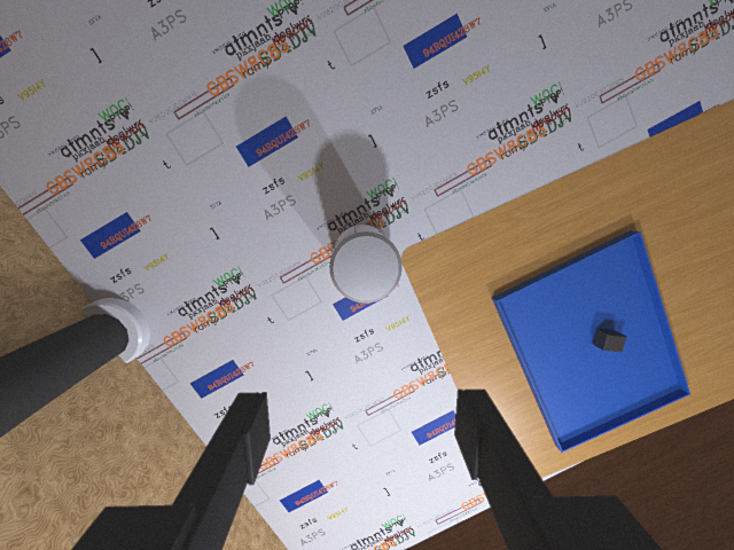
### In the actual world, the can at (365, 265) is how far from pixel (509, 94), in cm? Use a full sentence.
As the crow flies, the can at (365, 265) to pixel (509, 94) is 28.6 centimeters.

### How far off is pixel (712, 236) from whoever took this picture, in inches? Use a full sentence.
From where the picture was taken, pixel (712, 236) is about 18.3 inches away.

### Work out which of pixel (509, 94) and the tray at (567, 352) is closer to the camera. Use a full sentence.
Weighing pixel (509, 94) against the tray at (567, 352) for camera distance, the nearer is pixel (509, 94).

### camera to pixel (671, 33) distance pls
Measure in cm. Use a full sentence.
The range from the camera to pixel (671, 33) is 40.9 centimeters.

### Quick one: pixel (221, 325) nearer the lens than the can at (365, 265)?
nope

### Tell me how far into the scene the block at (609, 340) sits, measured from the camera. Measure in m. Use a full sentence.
Measured from the camera, the block at (609, 340) is 0.461 meters away.

